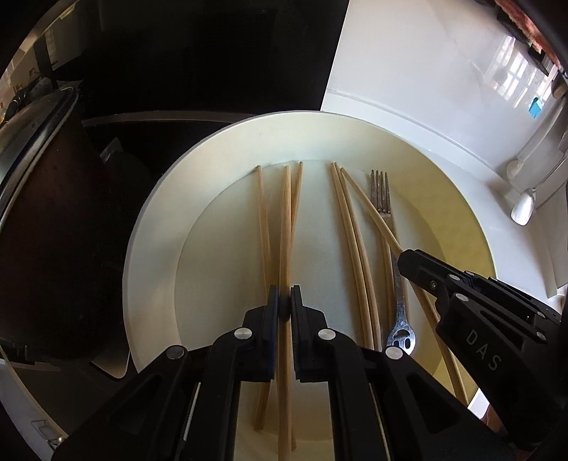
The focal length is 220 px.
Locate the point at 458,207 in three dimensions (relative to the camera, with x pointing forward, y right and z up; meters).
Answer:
(0.165, 0.175, 0.029)

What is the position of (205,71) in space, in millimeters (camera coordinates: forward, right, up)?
(213, -104, 219)

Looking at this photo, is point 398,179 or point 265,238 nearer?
point 265,238

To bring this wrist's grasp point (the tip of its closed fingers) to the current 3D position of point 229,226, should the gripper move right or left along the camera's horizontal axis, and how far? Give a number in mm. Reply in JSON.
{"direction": "left", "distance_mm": 45}

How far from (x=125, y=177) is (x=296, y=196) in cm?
16.1

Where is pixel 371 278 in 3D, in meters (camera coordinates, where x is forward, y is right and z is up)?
(0.166, 0.071, -0.034)

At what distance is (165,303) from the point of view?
0.13 m

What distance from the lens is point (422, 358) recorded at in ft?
0.46

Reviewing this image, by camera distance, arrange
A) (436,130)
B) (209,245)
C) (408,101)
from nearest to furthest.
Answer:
(209,245), (408,101), (436,130)

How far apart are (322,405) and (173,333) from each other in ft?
0.39

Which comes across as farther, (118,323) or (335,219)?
(335,219)

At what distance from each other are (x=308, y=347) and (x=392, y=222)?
16.3cm

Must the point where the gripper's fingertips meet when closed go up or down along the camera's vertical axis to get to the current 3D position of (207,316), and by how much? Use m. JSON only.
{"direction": "down", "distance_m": 0.022}

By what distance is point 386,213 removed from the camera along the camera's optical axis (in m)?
0.20

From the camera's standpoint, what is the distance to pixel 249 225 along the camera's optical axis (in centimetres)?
17.8

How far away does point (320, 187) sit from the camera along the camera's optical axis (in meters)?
0.20

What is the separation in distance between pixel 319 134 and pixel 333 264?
0.402 ft

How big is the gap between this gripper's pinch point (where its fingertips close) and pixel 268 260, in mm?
39

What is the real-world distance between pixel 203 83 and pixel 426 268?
1.065 ft

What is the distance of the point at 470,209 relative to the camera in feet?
0.50

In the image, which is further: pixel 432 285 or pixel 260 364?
pixel 432 285

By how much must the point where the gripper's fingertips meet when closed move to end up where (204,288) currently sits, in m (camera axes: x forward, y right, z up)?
(0.019, -0.058, -0.003)

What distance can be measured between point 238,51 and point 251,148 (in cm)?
14.7

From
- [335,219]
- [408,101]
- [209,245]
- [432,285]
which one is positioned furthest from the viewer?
[408,101]

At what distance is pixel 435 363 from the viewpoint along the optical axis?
0.444 feet

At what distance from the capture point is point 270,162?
0.20 metres

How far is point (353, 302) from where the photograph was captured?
16.0 cm
